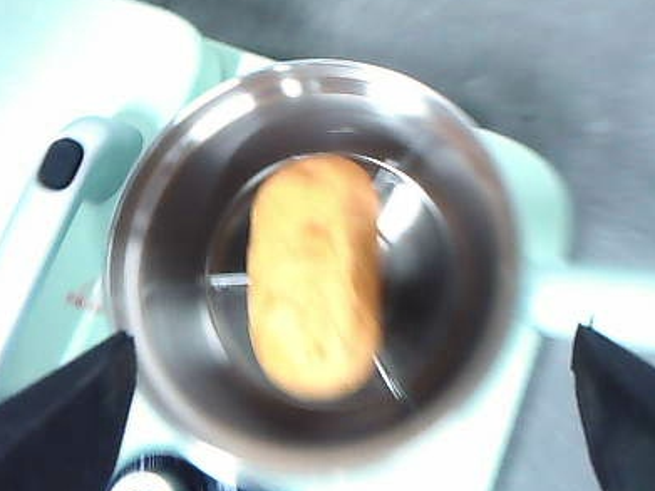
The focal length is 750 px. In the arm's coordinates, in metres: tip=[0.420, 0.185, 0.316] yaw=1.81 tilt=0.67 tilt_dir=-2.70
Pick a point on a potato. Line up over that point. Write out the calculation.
Potato: pixel (312, 250)
Where the gripper would land: (420, 378)
Error right in the picture ≈ -0.037 m
Error up in the picture ≈ 0.043 m
Picture right, in the arm's axes = (cos(yaw), sin(yaw)) = (cos(1.81), sin(1.81)) = (-0.237, 0.972)
Picture up, in the arm's axes = (-sin(yaw), cos(yaw)) = (-0.972, -0.237)
Move = error right · picture right + error up · picture up = -0.037 · (-0.237, 0.972) + 0.043 · (-0.972, -0.237) = (-0.033, -0.046) m
Goal = tip + move = (0.420, 0.185) + (-0.033, -0.046) = (0.387, 0.139) m
Distance to move = √((-0.033)² + (-0.046)²) = 0.057 m
Lined up before the move (within 0.02 m)? 0.057 ≥ 0.02, so no
